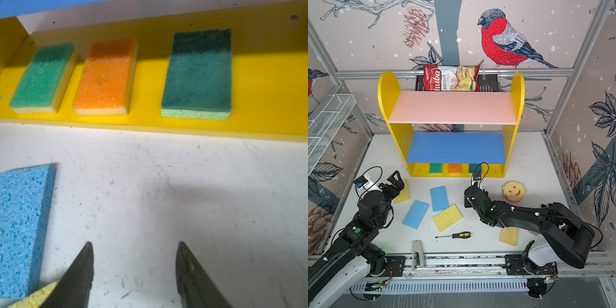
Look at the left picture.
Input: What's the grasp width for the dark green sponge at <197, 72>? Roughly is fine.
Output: 7 centimetres
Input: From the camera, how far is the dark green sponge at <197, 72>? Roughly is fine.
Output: 19 centimetres
